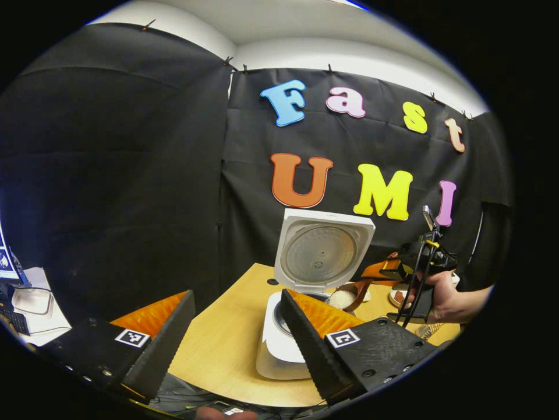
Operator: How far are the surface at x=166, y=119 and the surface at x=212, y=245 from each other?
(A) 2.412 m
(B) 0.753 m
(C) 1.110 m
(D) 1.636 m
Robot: B
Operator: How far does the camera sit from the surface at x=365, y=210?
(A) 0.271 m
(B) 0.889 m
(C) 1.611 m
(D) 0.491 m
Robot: B
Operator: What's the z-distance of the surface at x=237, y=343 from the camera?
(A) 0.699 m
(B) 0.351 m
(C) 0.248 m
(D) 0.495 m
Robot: B
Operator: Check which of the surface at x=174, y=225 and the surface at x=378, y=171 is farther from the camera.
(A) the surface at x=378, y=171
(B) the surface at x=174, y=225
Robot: A
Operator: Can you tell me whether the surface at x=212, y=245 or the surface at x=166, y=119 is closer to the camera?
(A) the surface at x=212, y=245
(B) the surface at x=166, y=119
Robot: B
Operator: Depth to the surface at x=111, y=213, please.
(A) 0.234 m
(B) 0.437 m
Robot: B
